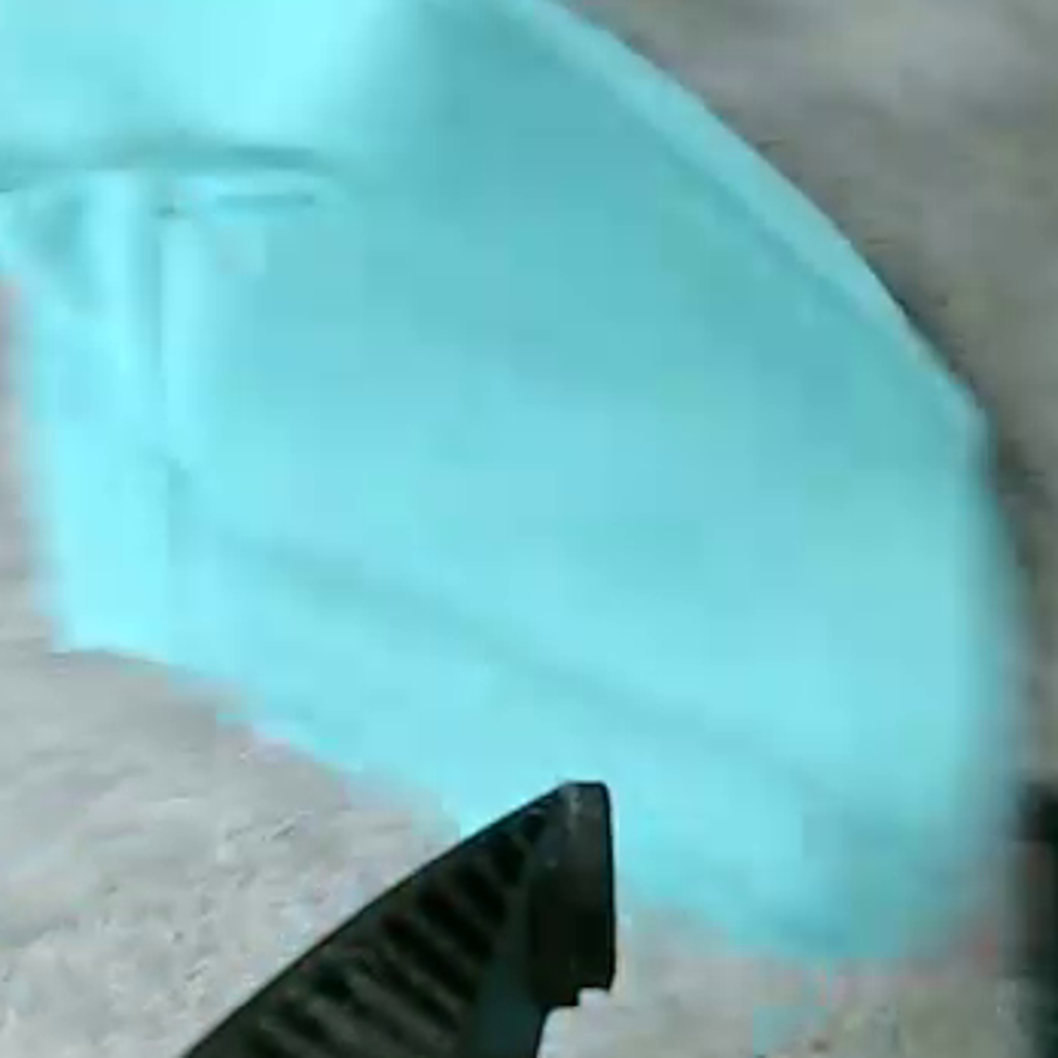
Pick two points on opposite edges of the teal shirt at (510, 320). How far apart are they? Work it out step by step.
Physical size: about 13.0 cm
Edge pixels: (311, 751), (635, 54)
Apparent size = sqrt((635 - 311)^2 + (751 - 54)^2) = 769 px
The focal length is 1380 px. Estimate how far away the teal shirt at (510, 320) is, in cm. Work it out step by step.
Depth = focal length * physical size / apparent size = 1380 * 13.0 / 769 = 23.3 cm
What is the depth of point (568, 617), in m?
0.234
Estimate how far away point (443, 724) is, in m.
0.245
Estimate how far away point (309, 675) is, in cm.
24.3
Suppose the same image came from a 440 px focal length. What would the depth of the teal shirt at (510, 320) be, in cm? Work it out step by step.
Depth = focal length * physical size / apparent size = 440 * 13.0 / 769 = 7.4 cm
